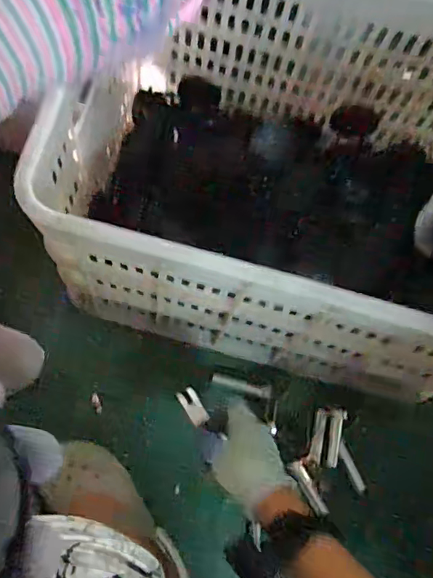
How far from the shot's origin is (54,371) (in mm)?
673

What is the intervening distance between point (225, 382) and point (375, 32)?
0.564 meters

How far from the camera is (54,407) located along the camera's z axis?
670 mm

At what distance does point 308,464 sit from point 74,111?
19.23 inches

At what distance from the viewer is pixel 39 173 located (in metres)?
0.478

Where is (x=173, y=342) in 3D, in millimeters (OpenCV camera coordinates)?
(-57, 72, 694)

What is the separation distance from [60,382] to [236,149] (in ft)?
1.377

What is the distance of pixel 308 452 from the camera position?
66.2 centimetres

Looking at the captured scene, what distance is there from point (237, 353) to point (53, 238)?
0.279 metres

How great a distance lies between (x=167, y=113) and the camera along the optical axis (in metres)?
0.771

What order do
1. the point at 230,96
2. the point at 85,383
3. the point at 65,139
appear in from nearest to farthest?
1. the point at 65,139
2. the point at 85,383
3. the point at 230,96

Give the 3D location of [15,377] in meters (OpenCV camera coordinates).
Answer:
(-0.260, 0.115, 0.653)

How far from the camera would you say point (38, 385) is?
666mm

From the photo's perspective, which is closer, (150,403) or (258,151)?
(150,403)

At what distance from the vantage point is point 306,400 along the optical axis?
0.675 m

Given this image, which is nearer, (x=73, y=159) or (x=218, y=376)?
(x=73, y=159)

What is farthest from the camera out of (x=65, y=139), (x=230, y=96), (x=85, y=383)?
(x=230, y=96)

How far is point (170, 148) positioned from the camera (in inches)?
31.34

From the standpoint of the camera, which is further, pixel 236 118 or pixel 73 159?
pixel 236 118

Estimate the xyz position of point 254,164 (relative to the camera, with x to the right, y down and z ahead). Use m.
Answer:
(0.054, -0.180, 0.809)

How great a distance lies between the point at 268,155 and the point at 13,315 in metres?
0.430

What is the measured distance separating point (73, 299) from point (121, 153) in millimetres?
241

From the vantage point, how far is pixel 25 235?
2.099 ft
